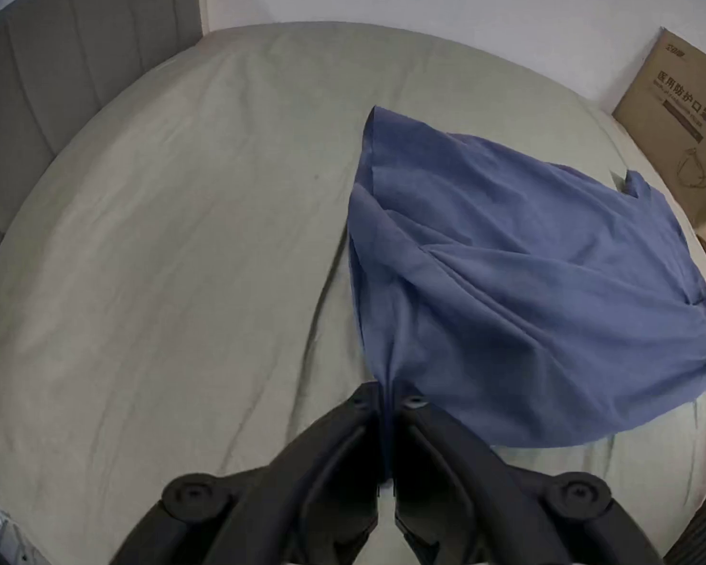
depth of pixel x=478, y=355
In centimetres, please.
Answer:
14.1 centimetres.
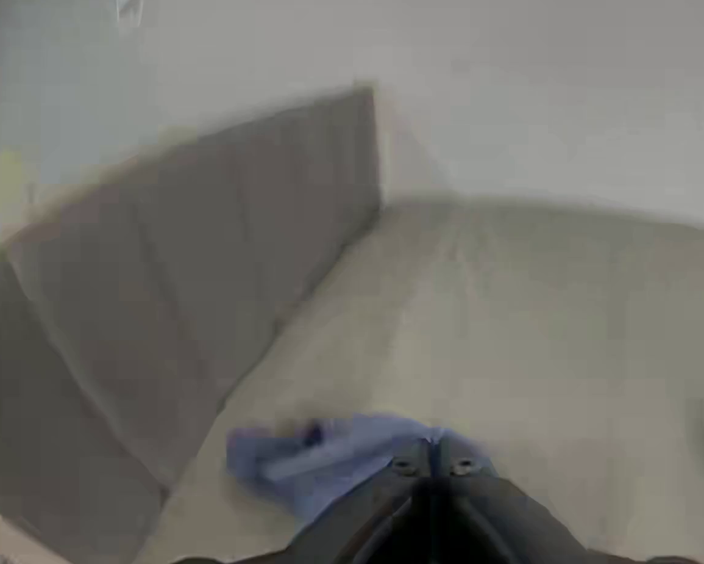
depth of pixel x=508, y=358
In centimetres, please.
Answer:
47.4 centimetres.
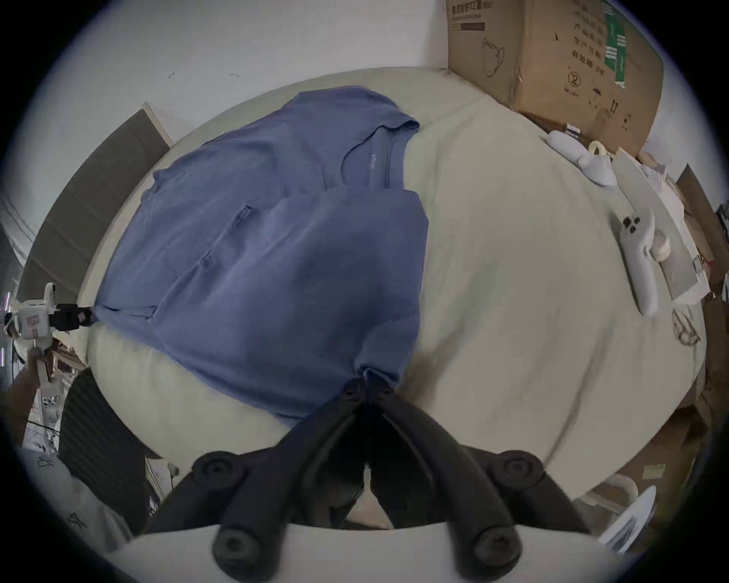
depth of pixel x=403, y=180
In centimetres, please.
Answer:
18.4 centimetres.
